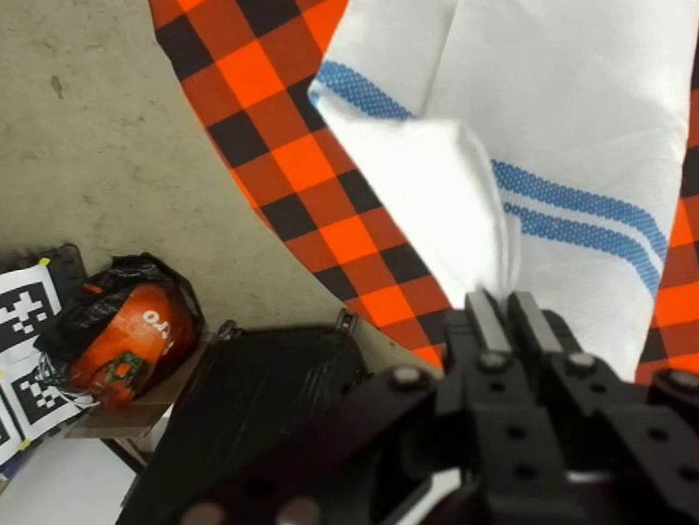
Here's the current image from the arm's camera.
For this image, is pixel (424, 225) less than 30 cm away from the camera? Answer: yep
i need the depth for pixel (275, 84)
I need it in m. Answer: The depth is 0.468 m.
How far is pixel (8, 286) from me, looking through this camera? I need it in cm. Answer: Approximately 175.3 cm.
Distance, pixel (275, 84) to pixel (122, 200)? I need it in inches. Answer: About 50.6 in.
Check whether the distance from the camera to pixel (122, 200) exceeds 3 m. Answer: nope
